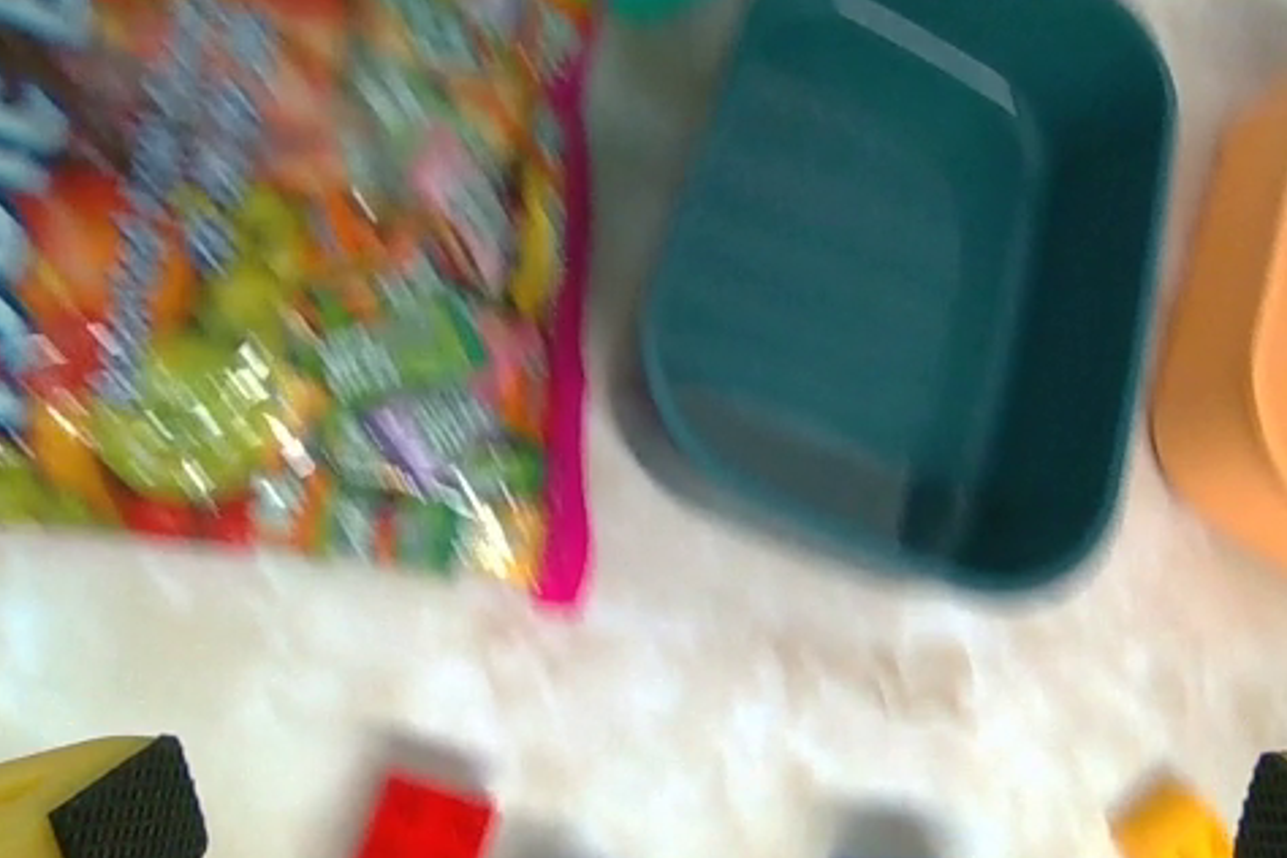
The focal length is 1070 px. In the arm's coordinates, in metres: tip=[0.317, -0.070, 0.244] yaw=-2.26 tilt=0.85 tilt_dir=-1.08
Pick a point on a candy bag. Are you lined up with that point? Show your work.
Candy bag: pixel (224, 169)
Going straight down, the gripper lands at: (379, 767)
Gap right in the picture ≈ -0.061 m
Gap up in the picture ≈ 0.143 m
Picture right, in the arm's axes = (cos(yaw), sin(yaw)) = (cos(-2.26), sin(-2.26)) = (-0.636, -0.772)
Picture up, in the arm's axes = (-sin(yaw), cos(yaw)) = (0.772, -0.636)
Move = gap right × picture right + gap up × picture up = -0.061 × (-0.636, -0.772) + 0.143 × (0.772, -0.636) = (0.149, -0.044) m
Target = tip + move = (0.317, -0.070) + (0.149, -0.044) = (0.466, -0.114) m
Distance to move = √(0.149² + (-0.044)²) = 0.155 m
Lined up (within 0.02 m)? 0.155 ≥ 0.02, so no
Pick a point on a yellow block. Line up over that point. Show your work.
Yellow block: pixel (1177, 848)
Going straight down, the gripper lands at: (379, 767)
Gap right in the picture ≈ 0.264 m
Gap up in the picture ≈ -0.025 m
Picture right, in the arm's axes = (cos(yaw), sin(yaw)) = (cos(-2.26), sin(-2.26)) = (-0.636, -0.772)
Picture up, in the arm's axes = (-sin(yaw), cos(yaw)) = (0.772, -0.636)
Move = gap right × picture right + gap up × picture up = 0.264 × (-0.636, -0.772) + (-0.025) × (0.772, -0.636) = (-0.187, -0.188) m
Target = tip + move = (0.317, -0.070) + (-0.187, -0.188) = (0.130, -0.258) m
Distance to move = √((-0.187)² + (-0.188)²) = 0.265 m
Lined up already (within 0.02 m)? 0.265 ≥ 0.02, so no
